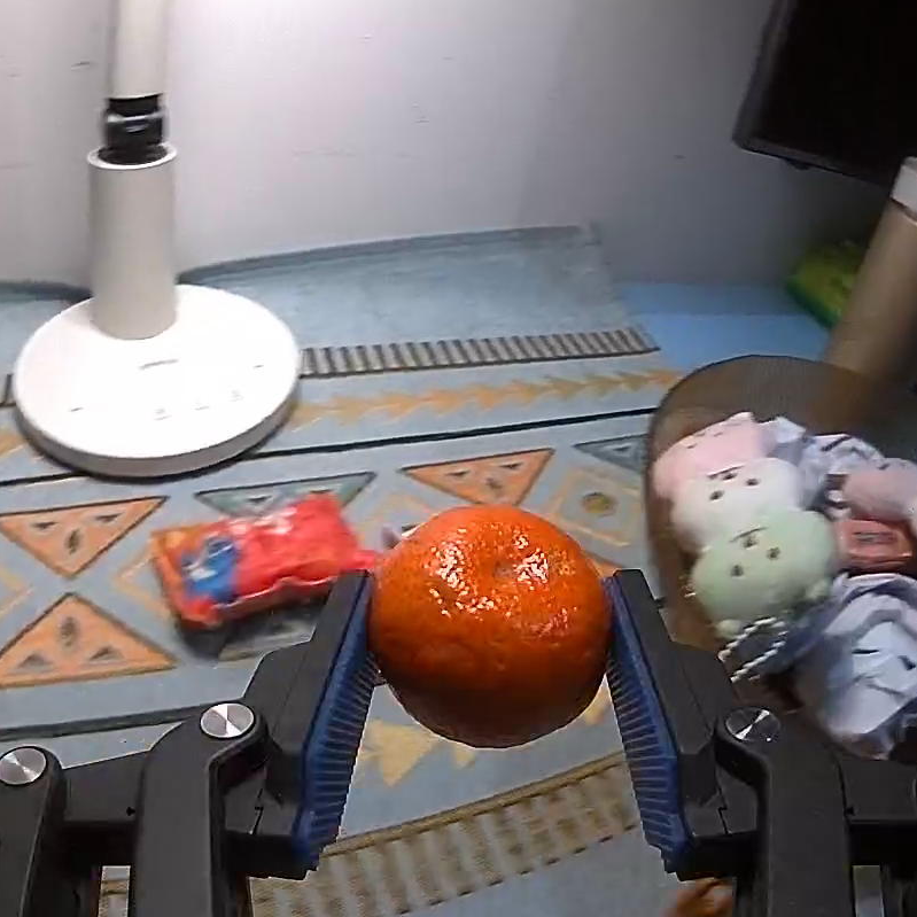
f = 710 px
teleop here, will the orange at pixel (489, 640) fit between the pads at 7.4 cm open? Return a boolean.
True
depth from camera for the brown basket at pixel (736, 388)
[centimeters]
34.8 cm
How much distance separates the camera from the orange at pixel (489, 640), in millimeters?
97 mm
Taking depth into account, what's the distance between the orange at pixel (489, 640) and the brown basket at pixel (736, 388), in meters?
0.286 m
